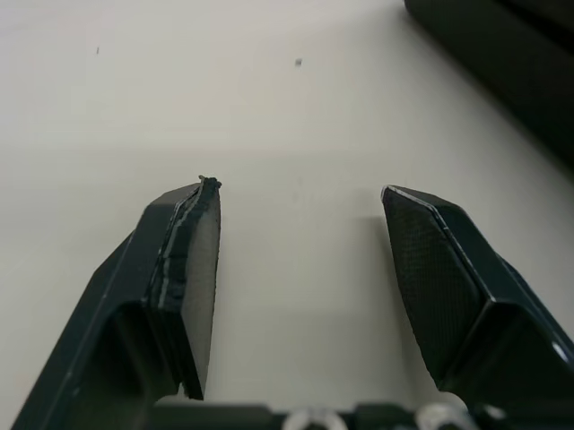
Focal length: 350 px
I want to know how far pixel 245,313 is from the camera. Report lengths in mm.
88mm.

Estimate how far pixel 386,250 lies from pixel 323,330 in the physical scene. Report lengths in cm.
2.9cm.

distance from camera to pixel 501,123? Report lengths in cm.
12.5cm.

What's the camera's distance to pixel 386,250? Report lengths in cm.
9.8cm.

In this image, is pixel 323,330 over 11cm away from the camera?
No.

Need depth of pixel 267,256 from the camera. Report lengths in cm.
9.9cm.

